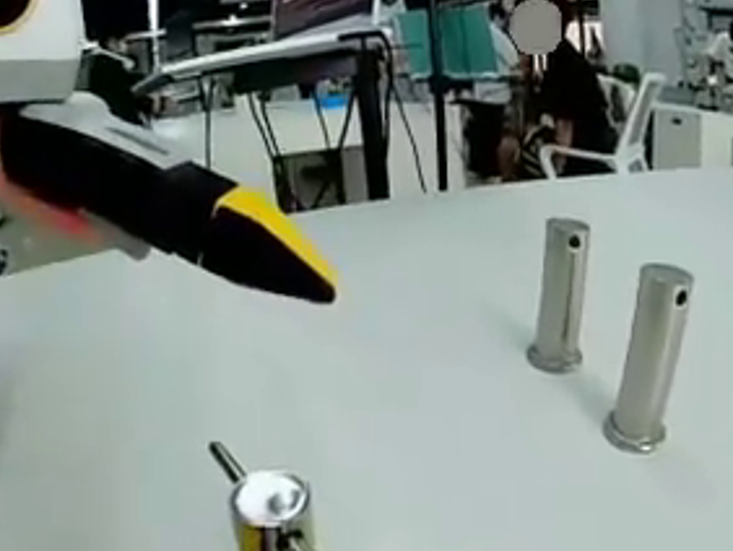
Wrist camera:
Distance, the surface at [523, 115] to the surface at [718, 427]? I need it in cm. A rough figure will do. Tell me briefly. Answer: 212 cm
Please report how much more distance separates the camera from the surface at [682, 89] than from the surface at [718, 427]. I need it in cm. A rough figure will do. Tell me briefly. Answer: 434 cm, approximately.
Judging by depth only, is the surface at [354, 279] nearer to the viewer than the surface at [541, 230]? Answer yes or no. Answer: yes
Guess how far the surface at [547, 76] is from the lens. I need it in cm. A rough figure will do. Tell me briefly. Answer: Estimated at 200 cm.
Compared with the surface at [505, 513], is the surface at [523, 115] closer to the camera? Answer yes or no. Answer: no
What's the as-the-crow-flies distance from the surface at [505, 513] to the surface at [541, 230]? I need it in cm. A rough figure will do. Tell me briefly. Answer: Close to 32 cm.
